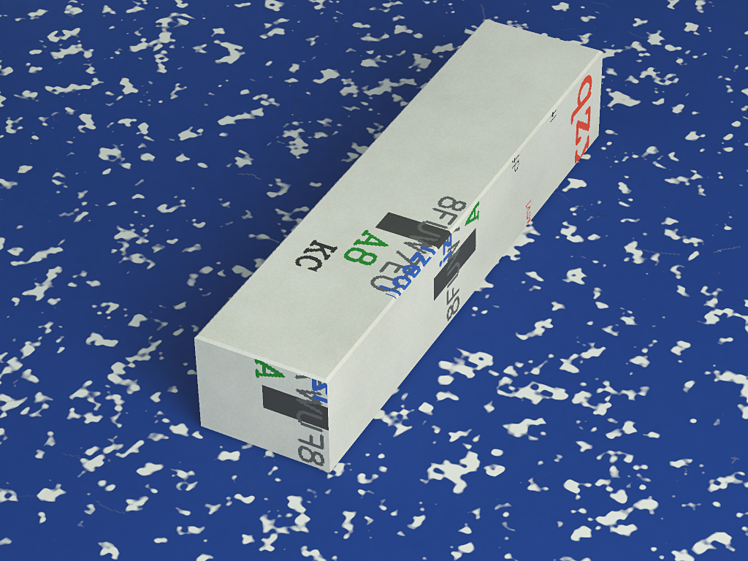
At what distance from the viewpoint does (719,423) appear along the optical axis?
2.325 ft

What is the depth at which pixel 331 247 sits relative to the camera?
0.719 meters

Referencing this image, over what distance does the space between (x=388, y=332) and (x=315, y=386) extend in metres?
0.036

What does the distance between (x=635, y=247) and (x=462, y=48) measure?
88 mm

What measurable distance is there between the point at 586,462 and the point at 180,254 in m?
0.155

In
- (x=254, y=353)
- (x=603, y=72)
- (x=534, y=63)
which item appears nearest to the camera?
(x=254, y=353)

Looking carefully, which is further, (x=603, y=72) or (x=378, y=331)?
(x=603, y=72)

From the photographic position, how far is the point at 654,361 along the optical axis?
2.396 ft

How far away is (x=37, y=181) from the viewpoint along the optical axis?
80.5 cm

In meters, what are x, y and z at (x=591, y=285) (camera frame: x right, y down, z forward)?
(0.067, 0.002, 0.758)

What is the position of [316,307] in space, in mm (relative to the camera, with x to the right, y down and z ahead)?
(-16, 8, 698)

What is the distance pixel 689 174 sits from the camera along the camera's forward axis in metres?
0.803

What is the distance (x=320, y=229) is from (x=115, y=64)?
163 mm

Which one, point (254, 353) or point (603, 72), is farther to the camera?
point (603, 72)

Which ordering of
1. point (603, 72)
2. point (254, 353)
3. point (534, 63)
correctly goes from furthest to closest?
point (603, 72) → point (534, 63) → point (254, 353)

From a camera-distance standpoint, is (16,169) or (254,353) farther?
(16,169)

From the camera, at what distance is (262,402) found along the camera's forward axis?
2.265ft

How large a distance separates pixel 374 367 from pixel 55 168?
6.44 inches

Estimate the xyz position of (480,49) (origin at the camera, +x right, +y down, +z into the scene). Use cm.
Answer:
(3.4, -7.5, 79.9)

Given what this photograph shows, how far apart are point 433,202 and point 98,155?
0.447 ft

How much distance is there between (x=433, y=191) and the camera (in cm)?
74.0

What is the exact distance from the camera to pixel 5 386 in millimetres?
726

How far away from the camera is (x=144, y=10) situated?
885 millimetres
